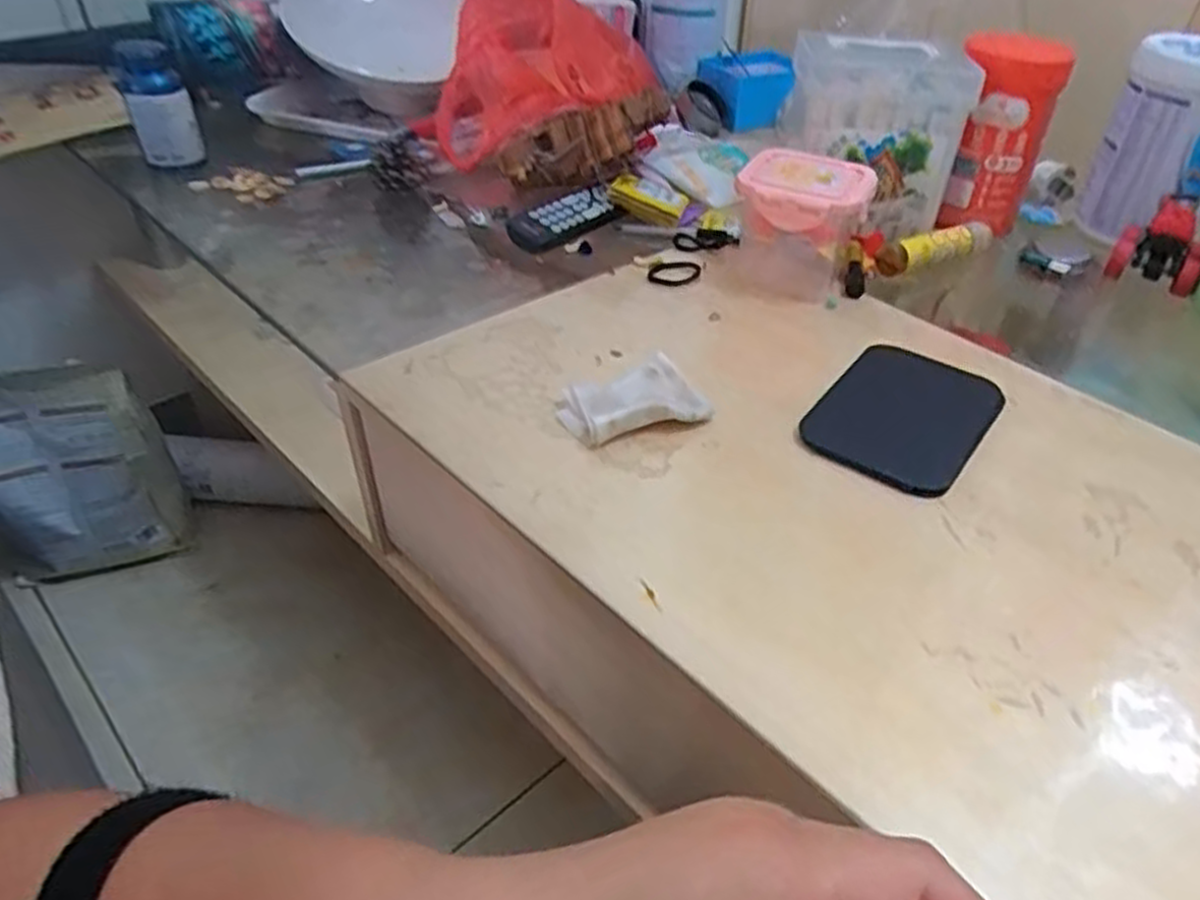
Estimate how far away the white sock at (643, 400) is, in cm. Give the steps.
Edge pixels: (558, 419), (694, 388)
Real span ≈ 9.9 cm
Span in the image = sqrt((694 - 558)^2 + (419 - 388)^2) = 139 px
Focal length ≈ 790 px
Depth = focal length * real span / span in the image = 790 * 9.9 / 139 = 56.3 cm
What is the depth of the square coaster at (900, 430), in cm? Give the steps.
Edge pixels: (828, 389), (974, 453)
Real span ≈ 11.7 cm
Span in the image = sqrt((974 - 828)^2 + (453 - 389)^2) = 159 px
Depth = focal length * real span / span in the image = 790 * 11.7 / 159 = 58.1 cm
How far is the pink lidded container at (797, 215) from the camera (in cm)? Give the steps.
Edge pixels: (803, 151), (803, 301)
Real span ≈ 13.5 cm
Span in the image = 301 - 151 = 150 px
Depth = focal length * real span / span in the image = 790 * 13.5 / 150 = 71.1 cm
